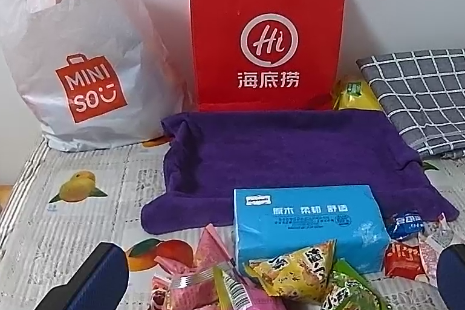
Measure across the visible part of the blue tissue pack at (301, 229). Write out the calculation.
Real span ~ 15.4 cm
Edges: (234, 229), (386, 229)
Span in pixels = 386 - 234 = 152 px
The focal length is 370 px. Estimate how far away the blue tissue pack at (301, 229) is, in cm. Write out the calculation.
Depth = focal length * real span / span in pixels = 370 * 15.4 / 152 = 37.5 cm
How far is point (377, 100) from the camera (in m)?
0.623
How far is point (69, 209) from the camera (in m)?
0.426
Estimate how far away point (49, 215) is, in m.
0.412
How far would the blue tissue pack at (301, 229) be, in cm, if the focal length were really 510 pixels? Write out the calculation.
Depth = focal length * real span / span in pixels = 510 * 15.4 / 152 = 51.7 cm
